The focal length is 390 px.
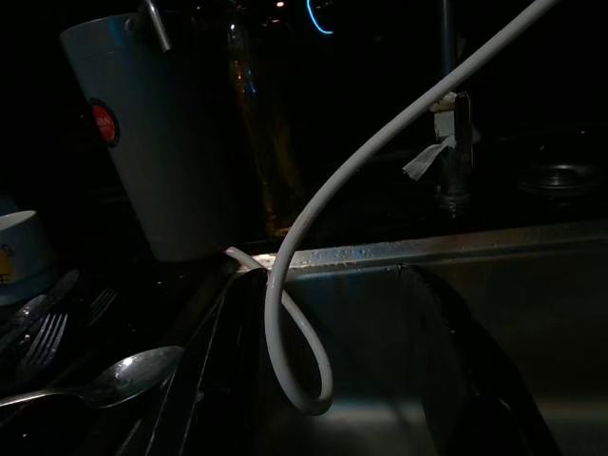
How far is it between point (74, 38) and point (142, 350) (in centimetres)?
27.9

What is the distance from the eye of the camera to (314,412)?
30.7cm

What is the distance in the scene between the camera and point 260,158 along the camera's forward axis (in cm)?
41.0

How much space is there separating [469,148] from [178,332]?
30.9 cm

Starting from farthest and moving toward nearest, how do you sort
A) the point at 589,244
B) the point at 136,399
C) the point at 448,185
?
the point at 448,185
the point at 589,244
the point at 136,399

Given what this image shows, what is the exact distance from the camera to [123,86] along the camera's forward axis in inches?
13.81

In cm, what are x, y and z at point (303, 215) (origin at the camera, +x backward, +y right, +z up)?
(-27.7, -0.1, 0.3)

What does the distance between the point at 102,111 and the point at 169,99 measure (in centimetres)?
6.6

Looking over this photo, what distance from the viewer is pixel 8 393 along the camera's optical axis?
248mm

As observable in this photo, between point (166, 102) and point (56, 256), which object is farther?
point (56, 256)

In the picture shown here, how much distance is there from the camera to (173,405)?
0.202ft

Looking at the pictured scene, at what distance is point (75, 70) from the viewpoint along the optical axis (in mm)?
364

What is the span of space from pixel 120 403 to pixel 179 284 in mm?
150

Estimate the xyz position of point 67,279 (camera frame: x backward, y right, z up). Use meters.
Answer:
(-0.349, -0.217, -0.055)

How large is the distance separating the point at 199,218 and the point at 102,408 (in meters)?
0.21

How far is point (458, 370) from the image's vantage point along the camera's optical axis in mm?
70

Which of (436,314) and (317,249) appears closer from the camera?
(436,314)

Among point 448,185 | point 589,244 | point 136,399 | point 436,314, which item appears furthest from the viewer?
point 448,185

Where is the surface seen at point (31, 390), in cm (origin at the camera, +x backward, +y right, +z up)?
(-25.0, -17.9, -11.3)

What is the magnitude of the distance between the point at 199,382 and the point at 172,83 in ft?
1.15

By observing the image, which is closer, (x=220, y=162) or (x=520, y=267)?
(x=520, y=267)

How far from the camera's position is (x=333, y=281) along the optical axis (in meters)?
0.40

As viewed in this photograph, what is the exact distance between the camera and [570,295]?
0.35 meters
